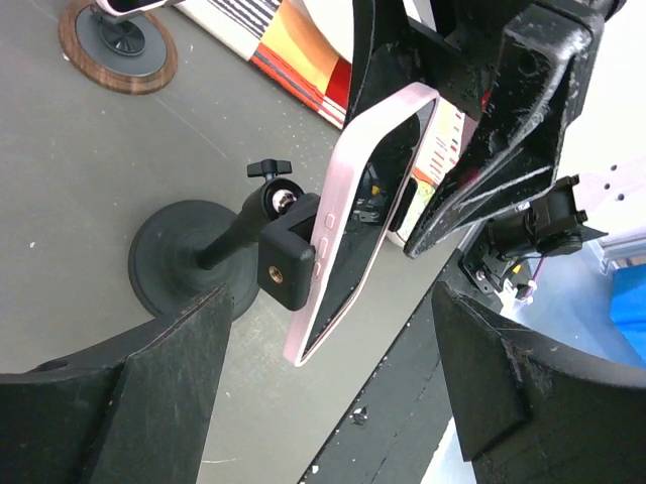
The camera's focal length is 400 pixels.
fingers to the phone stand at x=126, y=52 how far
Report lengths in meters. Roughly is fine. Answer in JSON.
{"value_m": 0.32}

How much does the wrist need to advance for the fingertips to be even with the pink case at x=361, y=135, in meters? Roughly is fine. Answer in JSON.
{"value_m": 0.03}

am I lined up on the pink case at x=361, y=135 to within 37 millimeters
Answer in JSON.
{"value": false}

